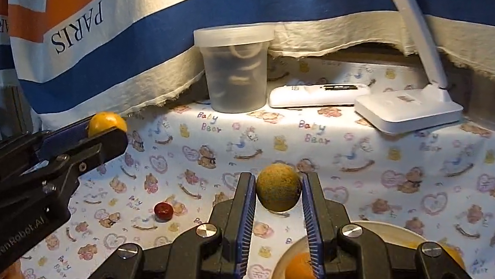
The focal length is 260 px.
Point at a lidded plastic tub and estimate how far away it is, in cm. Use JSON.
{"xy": [236, 72], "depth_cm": 31.3}
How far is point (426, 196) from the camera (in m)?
0.28
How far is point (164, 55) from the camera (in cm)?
30.5
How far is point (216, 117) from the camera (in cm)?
32.4
